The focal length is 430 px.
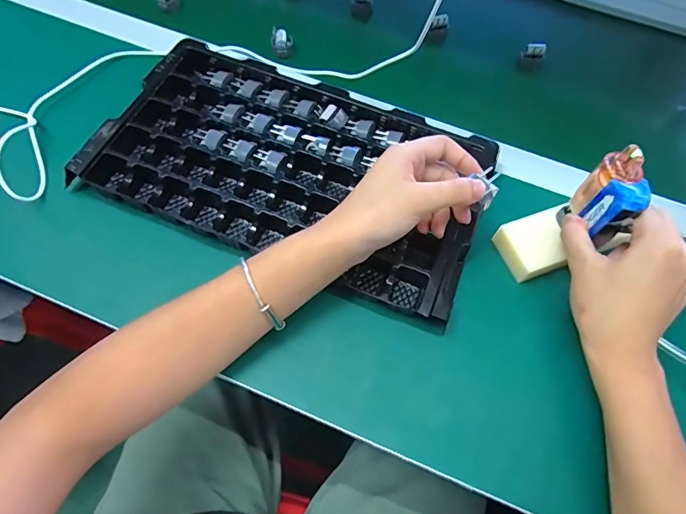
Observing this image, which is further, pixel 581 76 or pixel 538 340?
pixel 581 76

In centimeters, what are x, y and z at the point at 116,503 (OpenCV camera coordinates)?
(-23.2, 25.2, 44.2)

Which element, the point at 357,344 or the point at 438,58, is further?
the point at 438,58

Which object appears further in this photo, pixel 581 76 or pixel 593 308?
pixel 581 76

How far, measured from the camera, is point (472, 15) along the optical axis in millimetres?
558

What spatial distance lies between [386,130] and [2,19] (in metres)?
0.481

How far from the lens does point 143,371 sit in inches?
11.51

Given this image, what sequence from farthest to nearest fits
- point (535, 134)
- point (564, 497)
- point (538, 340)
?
point (535, 134), point (538, 340), point (564, 497)

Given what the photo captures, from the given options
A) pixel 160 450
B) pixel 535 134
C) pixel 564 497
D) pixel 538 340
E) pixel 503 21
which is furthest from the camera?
pixel 535 134

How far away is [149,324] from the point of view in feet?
1.001

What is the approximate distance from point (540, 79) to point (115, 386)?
610 mm

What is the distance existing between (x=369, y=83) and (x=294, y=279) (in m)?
0.379

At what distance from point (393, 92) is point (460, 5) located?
131 millimetres

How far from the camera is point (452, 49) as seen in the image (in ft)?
1.906

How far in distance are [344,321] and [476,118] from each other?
0.407m

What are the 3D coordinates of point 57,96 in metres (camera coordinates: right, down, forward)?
(-0.299, -0.168, 0.453)

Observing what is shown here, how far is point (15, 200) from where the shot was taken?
389mm

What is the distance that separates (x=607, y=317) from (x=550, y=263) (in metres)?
0.073

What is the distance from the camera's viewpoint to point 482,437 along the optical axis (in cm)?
34.5

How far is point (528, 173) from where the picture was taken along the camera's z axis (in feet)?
1.504

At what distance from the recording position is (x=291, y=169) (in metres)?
0.425

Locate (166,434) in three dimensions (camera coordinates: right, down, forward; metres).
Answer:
(-0.195, 0.196, 0.478)

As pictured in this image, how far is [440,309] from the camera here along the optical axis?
354mm
